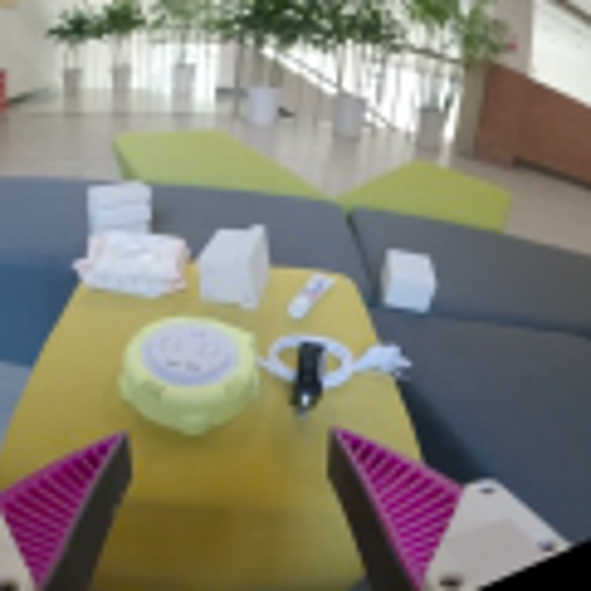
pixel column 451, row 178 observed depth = 60.7 inches
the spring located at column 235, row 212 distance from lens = not in view
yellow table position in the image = column 222, row 461
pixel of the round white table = round white table not visible
